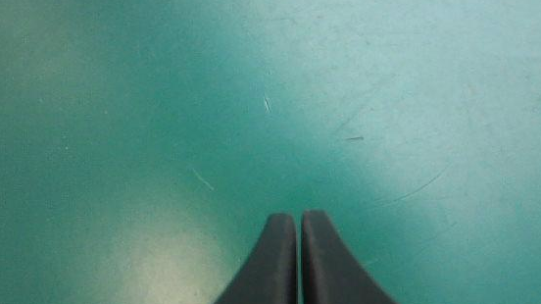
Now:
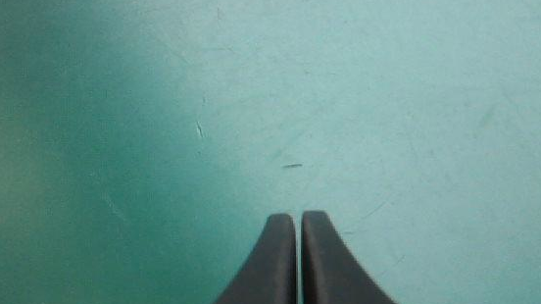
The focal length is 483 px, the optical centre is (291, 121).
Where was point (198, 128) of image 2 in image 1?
[265, 102]
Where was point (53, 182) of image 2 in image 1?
[140, 153]
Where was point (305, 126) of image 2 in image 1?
[366, 100]
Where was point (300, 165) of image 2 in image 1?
[361, 138]
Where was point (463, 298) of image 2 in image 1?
[506, 261]
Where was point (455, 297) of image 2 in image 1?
[499, 260]
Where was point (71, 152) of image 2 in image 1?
[152, 124]
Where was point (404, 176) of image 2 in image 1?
[460, 149]
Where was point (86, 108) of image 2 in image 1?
[161, 81]
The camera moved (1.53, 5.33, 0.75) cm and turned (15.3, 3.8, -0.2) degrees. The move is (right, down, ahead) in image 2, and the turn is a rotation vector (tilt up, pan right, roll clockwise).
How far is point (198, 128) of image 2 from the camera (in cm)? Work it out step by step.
Match in image 1: (265, 102)
Lens distortion: small
Corrected for the turn = (265, 102) rotated by (-15.3, -3.8, 0.2) degrees = (231, 233)
Shift in y = 233 - 128 = 105 px
Pixels from centre = 233 - 121 = 112 px
Depth = (focal length × move down - pixels from centre × move ahead) / shift = (483 × 5.33 - 112 × 0.75) / 105 = (2574.39 - 84) / 105 = 2490.39 / 105 = 23.7 cm
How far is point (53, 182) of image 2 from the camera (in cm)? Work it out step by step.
Match in image 1: (140, 153)
Lens distortion: small
Corrected for the turn = (140, 153) rotated by (-15.3, -3.8, 0.2) degrees = (94, 290)
Shift in y = 290 - 182 = 108 px
Pixels from centre = 290 - 121 = 169 px
Depth = (focal length × move down - pixels from centre × move ahead) / shift = (483 × 5.33 - 169 × 0.75) / 108 = (2574.39 - 126.75) / 108 = 2447.64 / 108 = 22.7 cm
